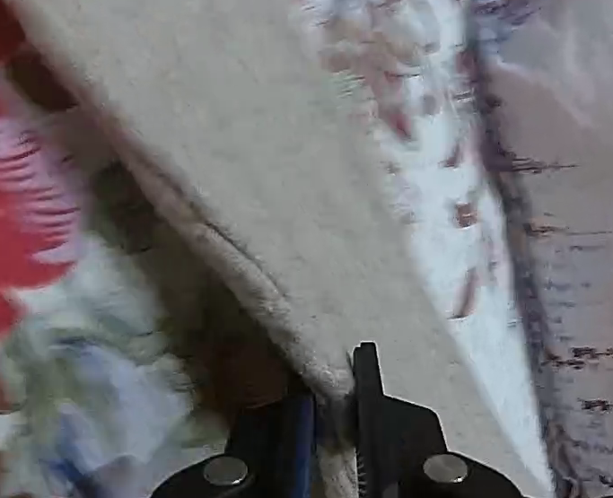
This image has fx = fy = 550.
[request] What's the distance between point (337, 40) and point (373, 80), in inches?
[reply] 1.0 in
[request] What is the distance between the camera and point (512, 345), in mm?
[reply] 301 mm
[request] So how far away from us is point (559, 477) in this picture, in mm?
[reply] 352 mm
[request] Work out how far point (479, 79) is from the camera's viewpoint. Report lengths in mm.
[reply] 292 mm
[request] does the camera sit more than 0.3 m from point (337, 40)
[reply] no
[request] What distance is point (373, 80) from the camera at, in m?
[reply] 0.201 m
